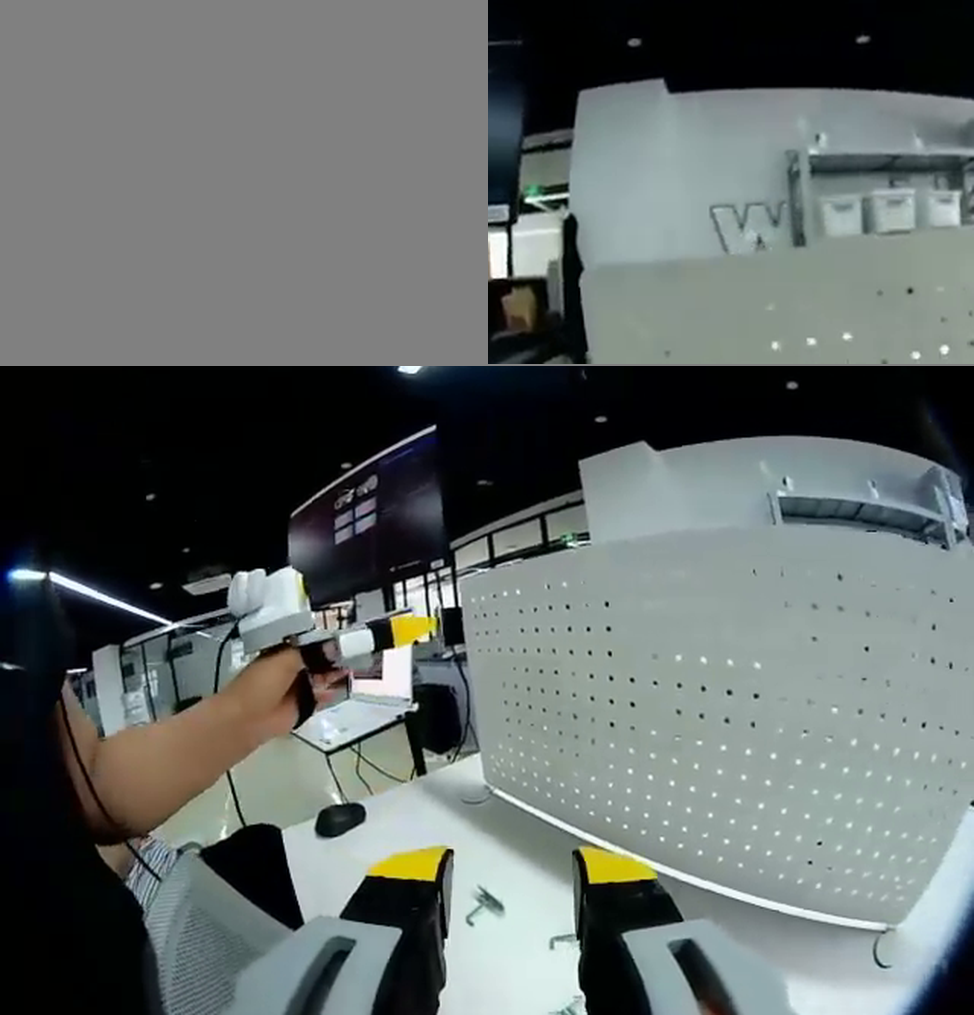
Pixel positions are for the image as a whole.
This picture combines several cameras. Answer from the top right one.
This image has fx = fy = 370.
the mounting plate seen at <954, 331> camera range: 0.23 meters
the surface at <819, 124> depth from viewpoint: 2.88 meters
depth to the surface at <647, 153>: 2.79 meters
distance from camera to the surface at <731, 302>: 0.24 meters
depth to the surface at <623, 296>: 0.25 meters
